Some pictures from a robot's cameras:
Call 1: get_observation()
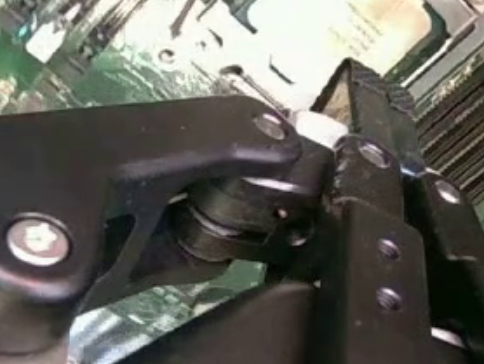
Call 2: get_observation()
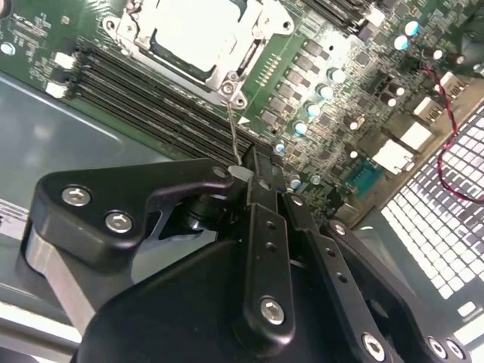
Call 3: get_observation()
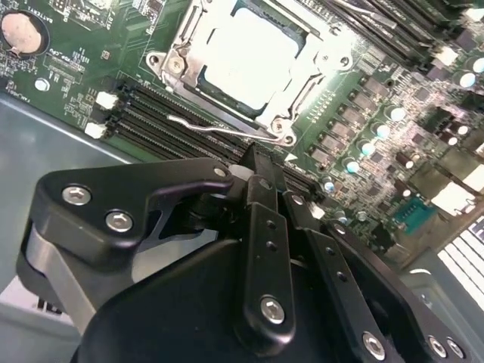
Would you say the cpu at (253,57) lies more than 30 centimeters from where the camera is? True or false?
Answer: false
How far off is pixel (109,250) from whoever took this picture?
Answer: 6.7 centimeters
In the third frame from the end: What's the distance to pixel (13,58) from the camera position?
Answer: 22.5 centimeters
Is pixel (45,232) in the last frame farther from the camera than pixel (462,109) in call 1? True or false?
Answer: false
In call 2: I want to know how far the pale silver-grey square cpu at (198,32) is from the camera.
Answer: 18.2 centimeters
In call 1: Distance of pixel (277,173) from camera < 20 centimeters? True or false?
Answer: true
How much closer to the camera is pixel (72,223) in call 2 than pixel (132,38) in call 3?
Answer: 10.2 centimeters
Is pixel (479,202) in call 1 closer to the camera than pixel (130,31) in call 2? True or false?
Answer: false
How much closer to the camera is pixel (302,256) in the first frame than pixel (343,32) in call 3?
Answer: 5.7 centimeters
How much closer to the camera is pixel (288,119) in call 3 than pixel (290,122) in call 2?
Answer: 3.2 centimeters
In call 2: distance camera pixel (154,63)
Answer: 19.5 centimeters
